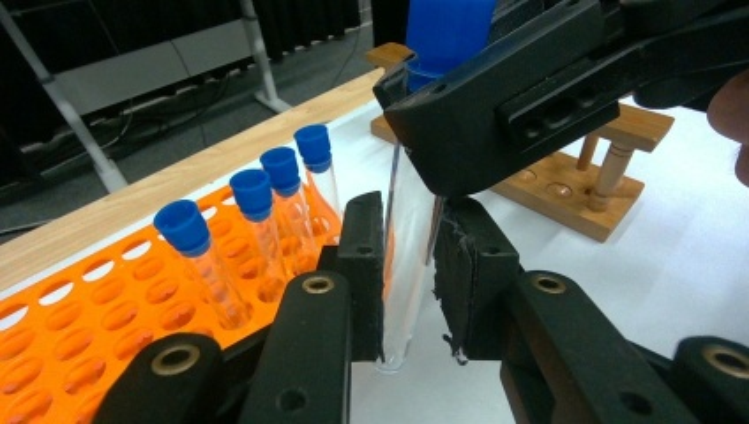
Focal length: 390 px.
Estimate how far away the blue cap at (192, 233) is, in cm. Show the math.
Physical span ≈ 2.2 cm
Endpoints: (166, 207), (207, 248)
Span in the image = √((207 - 166)² + (248 - 207)²) = 58 px
Depth = focal length × physical span / span in the image = 390 × 2.2 / 58 = 14.8 cm
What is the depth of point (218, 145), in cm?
45.0
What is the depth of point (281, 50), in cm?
222.0
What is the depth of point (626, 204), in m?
0.282
